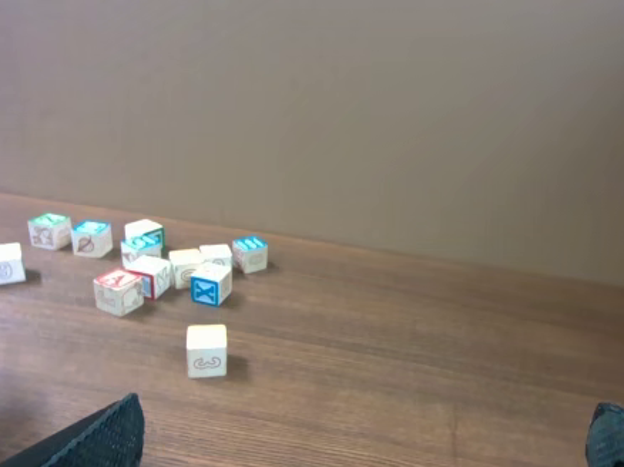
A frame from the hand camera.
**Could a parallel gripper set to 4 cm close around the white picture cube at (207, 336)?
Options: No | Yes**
Yes

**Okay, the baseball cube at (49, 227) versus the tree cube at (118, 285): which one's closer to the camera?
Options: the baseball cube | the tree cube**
the tree cube

